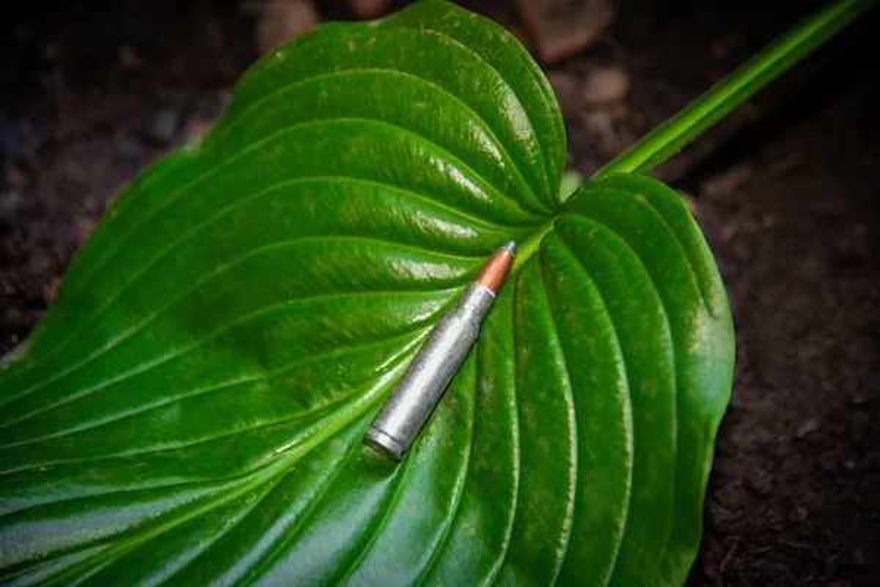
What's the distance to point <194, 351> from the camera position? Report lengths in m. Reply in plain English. Point <194, 351> appears at a camera distance of 0.230 m.
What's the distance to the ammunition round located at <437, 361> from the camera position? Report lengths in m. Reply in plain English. The ammunition round located at <437, 361> appears at a camera distance of 0.209 m.
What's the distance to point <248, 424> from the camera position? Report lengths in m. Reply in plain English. Point <248, 424> appears at a camera distance of 0.221 m.
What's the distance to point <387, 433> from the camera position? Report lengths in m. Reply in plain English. Point <387, 433> appears at a camera distance of 0.206 m.
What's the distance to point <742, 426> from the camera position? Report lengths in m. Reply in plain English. Point <742, 426> appears at a camera distance of 0.261 m.
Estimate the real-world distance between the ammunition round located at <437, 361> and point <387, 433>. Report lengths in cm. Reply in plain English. Measured point to point, the ammunition round located at <437, 361> and point <387, 433> are 2.0 cm apart.
